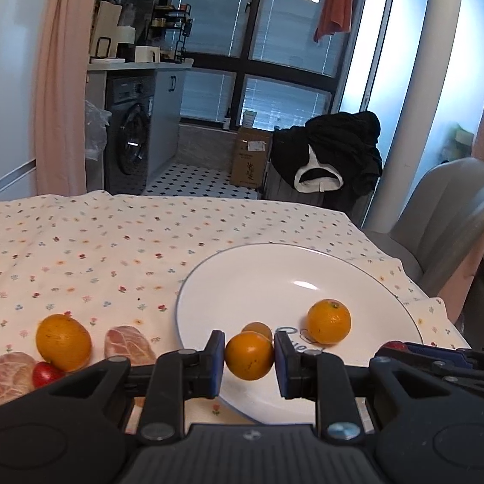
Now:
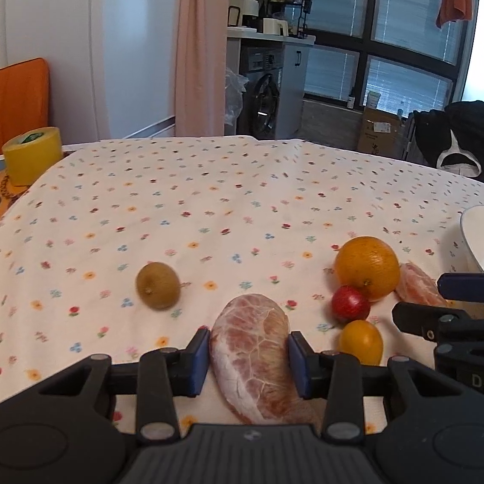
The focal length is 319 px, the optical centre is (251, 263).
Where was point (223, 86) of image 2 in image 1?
[84, 123]
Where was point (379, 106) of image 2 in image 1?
[255, 125]
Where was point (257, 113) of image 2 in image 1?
[127, 144]
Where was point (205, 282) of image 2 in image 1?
out of view
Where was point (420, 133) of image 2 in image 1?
[276, 152]
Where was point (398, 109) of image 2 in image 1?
[274, 126]
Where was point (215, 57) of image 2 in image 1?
[73, 95]
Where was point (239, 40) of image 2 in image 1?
[105, 73]
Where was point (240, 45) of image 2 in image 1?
[106, 77]
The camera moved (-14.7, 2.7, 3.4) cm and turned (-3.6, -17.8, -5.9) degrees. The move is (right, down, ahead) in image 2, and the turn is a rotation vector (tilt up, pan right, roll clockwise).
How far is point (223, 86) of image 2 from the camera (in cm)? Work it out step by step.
Same point in image 1: (84, 123)
Lens distortion: too large to triangulate
Estimated depth ~ 108.6 cm
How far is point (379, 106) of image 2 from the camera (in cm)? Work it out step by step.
Same point in image 1: (255, 125)
Lens distortion: too large to triangulate
Estimated depth ~ 227.8 cm
